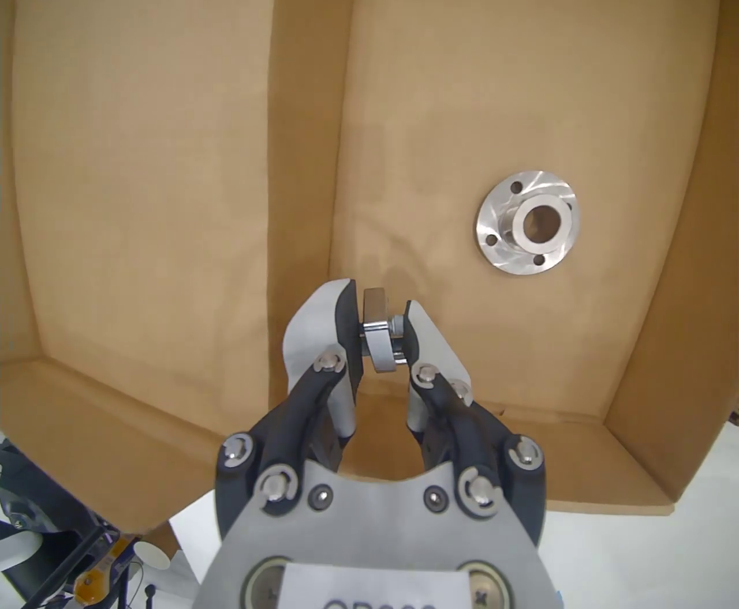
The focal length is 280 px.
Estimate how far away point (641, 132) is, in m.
0.135
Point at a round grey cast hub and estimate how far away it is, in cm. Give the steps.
Position in the image: (527, 227)
Edge pixels: (476, 222), (579, 222)
Size in pixels = 579 - 476 = 103 px
Actual size ≈ 5.7 cm
Depth = focal length · actual size / size in pixels = 280 · 5.7 / 103 = 15.5 cm
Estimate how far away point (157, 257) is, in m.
0.130
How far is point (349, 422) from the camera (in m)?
0.101
